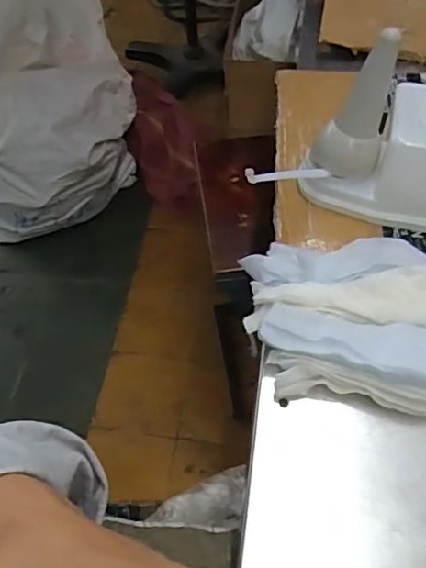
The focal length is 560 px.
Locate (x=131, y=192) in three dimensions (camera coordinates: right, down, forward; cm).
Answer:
(-24.6, -27.9, 174.1)

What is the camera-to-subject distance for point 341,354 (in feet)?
1.53

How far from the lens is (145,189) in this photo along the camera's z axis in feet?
5.68

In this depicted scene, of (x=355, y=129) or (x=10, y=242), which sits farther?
(x=10, y=242)

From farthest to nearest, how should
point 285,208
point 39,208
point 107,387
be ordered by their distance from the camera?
1. point 39,208
2. point 107,387
3. point 285,208

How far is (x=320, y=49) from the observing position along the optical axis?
2.611 feet

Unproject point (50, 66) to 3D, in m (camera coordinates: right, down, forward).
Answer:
(-0.420, -0.563, 1.496)

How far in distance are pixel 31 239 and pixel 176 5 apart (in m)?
1.28

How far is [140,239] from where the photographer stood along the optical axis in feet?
5.40

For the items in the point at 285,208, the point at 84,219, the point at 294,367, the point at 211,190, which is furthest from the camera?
the point at 84,219

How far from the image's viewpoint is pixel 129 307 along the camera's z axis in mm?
1499

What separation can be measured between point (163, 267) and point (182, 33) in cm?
121.2

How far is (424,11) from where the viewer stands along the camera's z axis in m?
0.78

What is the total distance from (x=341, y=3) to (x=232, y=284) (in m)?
0.42

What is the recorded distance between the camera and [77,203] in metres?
1.56

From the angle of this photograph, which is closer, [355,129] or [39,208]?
[355,129]

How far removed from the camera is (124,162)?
1.69m

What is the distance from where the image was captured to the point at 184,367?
138.3cm

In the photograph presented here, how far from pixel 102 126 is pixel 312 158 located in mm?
998

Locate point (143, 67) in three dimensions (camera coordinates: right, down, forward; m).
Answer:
(-0.254, -0.804, 2.134)

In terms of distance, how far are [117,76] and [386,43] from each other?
114.4 centimetres

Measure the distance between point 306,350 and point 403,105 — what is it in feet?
0.83

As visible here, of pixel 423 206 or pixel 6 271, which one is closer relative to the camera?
pixel 423 206
